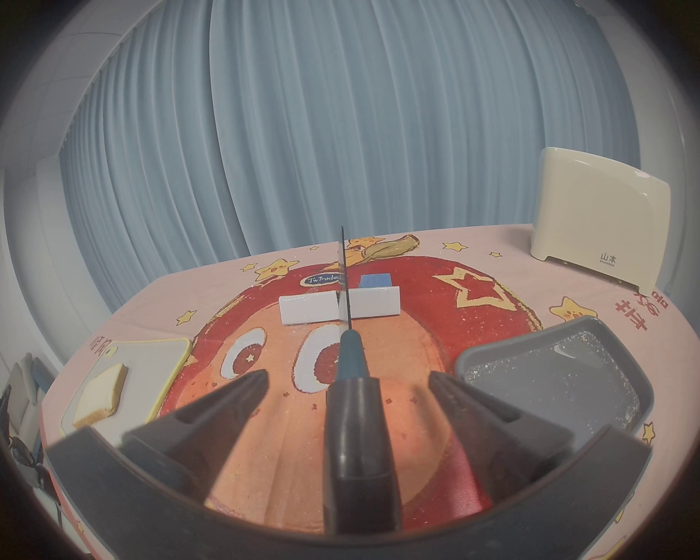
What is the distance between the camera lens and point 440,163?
69.3cm

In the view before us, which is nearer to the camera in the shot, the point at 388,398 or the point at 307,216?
the point at 388,398

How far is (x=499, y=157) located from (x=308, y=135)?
0.867 metres

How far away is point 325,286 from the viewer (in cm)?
23.9

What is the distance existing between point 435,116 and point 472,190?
37.7cm

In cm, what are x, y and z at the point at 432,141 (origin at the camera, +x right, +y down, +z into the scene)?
(35.0, -59.1, 65.5)

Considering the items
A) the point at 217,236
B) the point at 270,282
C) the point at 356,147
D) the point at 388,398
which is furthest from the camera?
the point at 217,236

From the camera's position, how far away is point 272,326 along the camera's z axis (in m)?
0.184

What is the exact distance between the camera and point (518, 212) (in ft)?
2.481

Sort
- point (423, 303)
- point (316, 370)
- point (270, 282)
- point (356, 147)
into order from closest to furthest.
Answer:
1. point (316, 370)
2. point (423, 303)
3. point (270, 282)
4. point (356, 147)

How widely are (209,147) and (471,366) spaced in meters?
1.158

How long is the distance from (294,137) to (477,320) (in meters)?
0.934

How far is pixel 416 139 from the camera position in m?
0.651

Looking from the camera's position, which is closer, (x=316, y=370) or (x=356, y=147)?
(x=316, y=370)

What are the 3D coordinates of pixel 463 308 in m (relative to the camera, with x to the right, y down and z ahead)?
(0.106, 0.027, 0.159)

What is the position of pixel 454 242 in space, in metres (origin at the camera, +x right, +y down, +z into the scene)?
(0.179, -0.065, 0.297)

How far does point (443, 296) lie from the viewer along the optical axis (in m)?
0.180

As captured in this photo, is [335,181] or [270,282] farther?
[335,181]

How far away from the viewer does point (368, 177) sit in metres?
0.740

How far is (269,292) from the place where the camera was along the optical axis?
0.814ft

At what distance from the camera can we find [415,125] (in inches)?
24.48

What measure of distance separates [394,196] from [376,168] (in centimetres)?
14.3

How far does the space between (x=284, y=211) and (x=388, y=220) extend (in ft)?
1.593
